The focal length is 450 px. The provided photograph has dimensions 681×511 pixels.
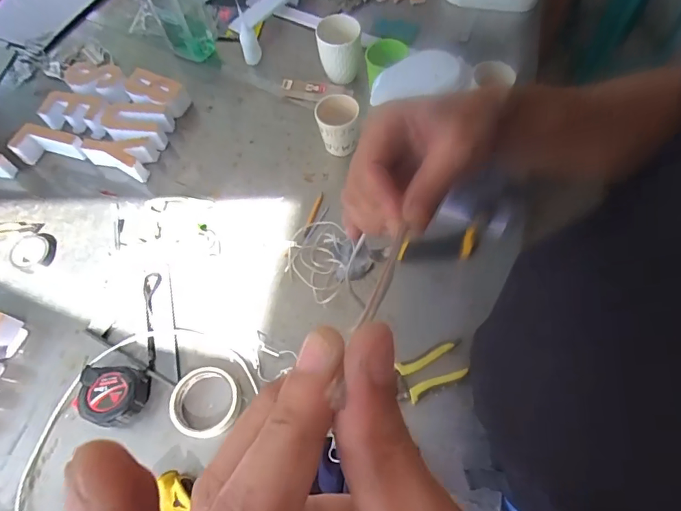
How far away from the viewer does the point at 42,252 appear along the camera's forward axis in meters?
0.79

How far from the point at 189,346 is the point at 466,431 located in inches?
16.44

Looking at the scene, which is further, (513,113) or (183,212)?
(183,212)

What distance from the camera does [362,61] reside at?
2.845 ft

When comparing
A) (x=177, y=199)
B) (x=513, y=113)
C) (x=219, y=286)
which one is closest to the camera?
(x=513, y=113)

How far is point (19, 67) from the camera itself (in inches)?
42.20

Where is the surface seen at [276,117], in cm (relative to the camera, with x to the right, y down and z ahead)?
(-12.4, -27.1, 91.3)

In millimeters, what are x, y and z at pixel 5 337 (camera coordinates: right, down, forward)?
(-500, 125, 711)

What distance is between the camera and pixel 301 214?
797mm

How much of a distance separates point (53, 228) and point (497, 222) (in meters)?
0.75

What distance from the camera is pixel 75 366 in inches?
27.42

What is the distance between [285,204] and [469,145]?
56.7cm

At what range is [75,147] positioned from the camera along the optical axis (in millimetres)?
901

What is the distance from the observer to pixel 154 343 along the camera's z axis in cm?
69.5

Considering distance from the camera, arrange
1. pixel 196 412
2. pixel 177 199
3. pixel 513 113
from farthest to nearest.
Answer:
pixel 177 199
pixel 196 412
pixel 513 113

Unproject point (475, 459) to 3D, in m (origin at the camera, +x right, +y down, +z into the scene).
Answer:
(0.177, 0.267, 0.579)

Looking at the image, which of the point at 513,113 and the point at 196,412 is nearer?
the point at 513,113

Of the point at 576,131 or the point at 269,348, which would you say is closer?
the point at 576,131

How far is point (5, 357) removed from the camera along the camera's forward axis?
2.373ft

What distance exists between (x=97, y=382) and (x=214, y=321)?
0.17 metres

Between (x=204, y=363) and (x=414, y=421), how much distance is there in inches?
12.44

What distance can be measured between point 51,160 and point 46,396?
47.5 centimetres

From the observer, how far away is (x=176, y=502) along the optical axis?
0.56 m
